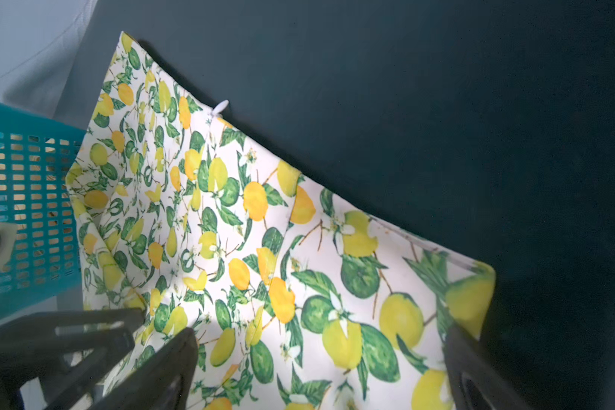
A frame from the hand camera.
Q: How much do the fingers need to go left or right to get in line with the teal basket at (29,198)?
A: Left 13.3 in.
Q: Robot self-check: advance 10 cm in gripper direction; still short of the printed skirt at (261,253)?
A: No.
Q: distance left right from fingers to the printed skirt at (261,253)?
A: Left 1.4 in.
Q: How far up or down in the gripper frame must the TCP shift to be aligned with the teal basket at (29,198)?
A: Down 1.8 in.
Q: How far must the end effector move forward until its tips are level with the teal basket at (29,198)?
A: About 8.1 in.
